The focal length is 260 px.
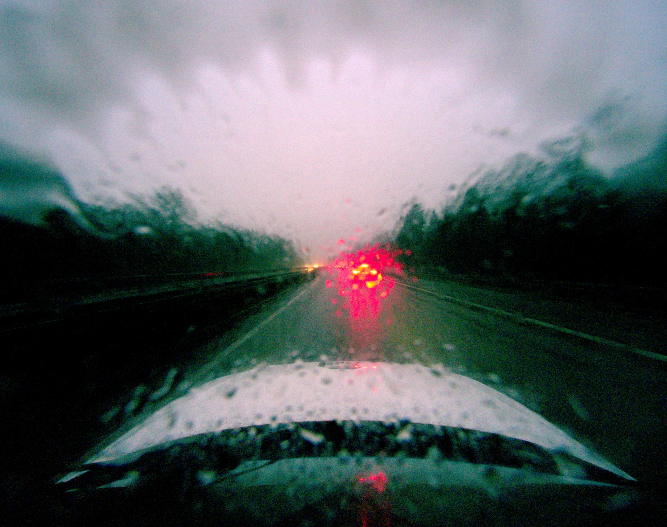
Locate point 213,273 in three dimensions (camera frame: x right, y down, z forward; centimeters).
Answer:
(-389, 31, 831)

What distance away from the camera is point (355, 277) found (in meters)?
18.1

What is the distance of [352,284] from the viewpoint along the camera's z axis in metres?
18.1

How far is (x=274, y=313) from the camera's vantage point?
8.41m

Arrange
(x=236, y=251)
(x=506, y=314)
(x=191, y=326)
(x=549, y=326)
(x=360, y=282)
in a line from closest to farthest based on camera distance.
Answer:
1. (x=191, y=326)
2. (x=549, y=326)
3. (x=506, y=314)
4. (x=236, y=251)
5. (x=360, y=282)

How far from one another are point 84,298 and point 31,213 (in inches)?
1240

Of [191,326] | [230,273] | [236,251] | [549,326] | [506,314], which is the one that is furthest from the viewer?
[236,251]

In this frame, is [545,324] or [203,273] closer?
[545,324]

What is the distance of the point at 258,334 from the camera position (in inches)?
236

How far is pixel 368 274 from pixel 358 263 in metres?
0.99

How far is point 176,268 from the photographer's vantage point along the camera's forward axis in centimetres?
4586

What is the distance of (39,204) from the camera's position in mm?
24239

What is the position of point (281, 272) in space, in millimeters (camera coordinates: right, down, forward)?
(-4007, 626, 19764)

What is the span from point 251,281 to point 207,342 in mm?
7464

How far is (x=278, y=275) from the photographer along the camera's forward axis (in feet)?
60.1

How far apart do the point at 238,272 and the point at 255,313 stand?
8.22 feet

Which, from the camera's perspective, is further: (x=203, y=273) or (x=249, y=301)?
(x=249, y=301)

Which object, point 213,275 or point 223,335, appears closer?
point 223,335

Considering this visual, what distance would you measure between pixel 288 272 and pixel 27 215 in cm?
2446

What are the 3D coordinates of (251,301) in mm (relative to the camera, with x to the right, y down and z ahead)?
(-3180, 1409, 9911)

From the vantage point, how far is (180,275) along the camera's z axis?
21.9 ft

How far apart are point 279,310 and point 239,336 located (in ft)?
10.6

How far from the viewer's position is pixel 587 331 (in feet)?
18.5
